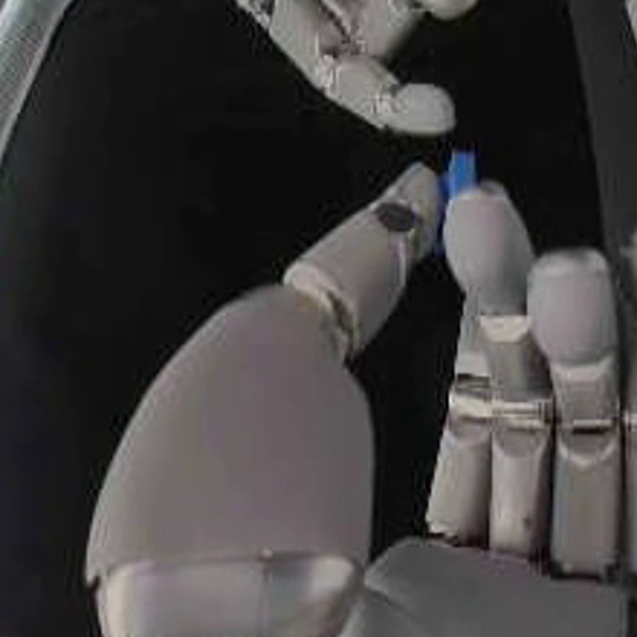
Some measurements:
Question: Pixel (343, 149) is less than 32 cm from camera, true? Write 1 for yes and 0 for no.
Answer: 0

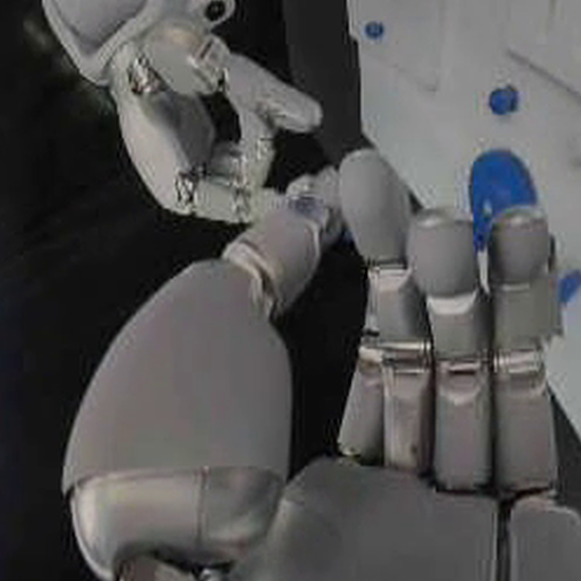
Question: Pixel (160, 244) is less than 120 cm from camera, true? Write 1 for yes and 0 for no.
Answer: 1

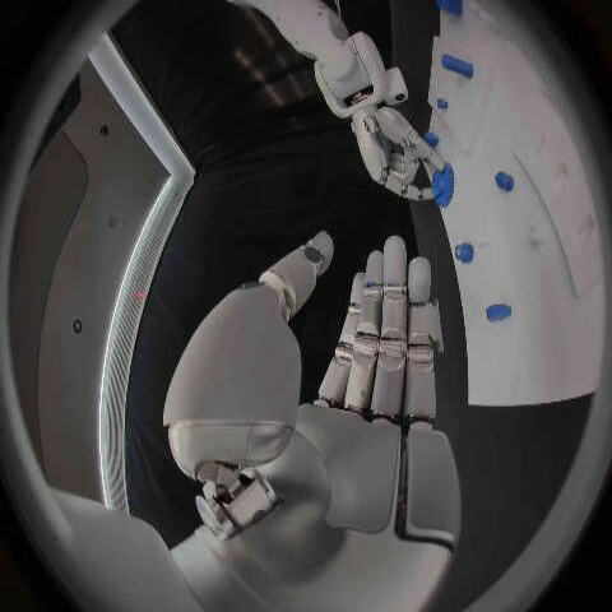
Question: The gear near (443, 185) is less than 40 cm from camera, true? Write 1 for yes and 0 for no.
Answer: 1

